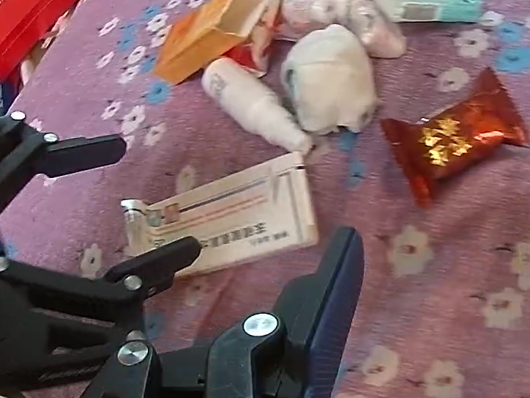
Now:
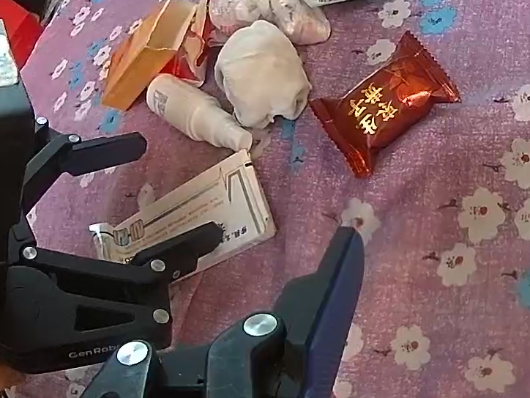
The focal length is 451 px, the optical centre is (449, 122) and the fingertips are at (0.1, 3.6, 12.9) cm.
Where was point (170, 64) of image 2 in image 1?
[233, 49]
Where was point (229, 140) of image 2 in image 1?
[286, 140]
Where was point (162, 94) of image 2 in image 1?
[222, 78]
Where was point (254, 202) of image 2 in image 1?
[300, 207]
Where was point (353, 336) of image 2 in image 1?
[387, 360]
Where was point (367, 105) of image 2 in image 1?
[441, 136]
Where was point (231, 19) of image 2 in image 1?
[305, 17]
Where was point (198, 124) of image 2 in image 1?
[255, 118]
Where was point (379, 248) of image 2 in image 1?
[430, 280]
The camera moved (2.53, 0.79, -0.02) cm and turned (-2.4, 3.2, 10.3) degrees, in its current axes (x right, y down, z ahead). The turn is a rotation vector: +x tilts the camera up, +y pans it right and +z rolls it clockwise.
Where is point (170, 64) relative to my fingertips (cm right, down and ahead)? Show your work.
In image 1: (233, 49)
Lens distortion: too large to triangulate
Estimated depth: about 26.5 cm
Right of the camera: about -19.2 cm
Down from the camera: about -4.0 cm
From the fingertips = (right, down, depth) - fingertips = (-19.2, -4.0, 26.5) - (0.1, 3.6, 12.9) = (-19.3, -7.6, 13.6) cm
Is that point where the fingertips would close? no
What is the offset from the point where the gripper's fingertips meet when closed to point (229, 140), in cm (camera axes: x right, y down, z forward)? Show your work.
In image 1: (286, 140)
Lens distortion: too large to triangulate
Estimated depth: about 24.2 cm
Right of the camera: about -12.9 cm
Down from the camera: about 1.1 cm
From the fingertips = (right, down, depth) - fingertips = (-12.9, 1.1, 24.2) - (0.1, 3.6, 12.9) = (-13.0, -2.5, 11.3) cm
Is that point where the fingertips would close? no
